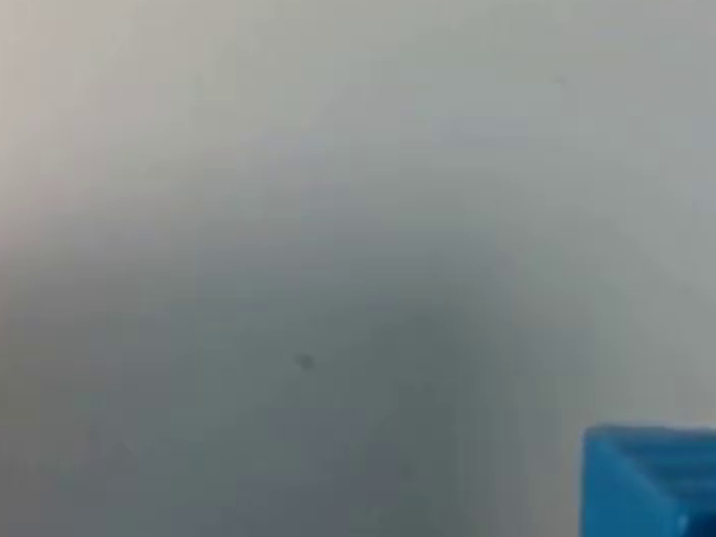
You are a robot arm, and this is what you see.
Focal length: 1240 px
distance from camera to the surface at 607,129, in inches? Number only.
17.8
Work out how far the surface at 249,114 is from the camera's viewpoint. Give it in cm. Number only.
48.2
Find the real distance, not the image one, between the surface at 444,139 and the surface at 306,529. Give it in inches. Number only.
6.0
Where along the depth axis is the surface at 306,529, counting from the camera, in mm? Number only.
410
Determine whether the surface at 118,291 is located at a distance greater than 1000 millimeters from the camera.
Nope.
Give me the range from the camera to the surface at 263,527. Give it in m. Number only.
0.413
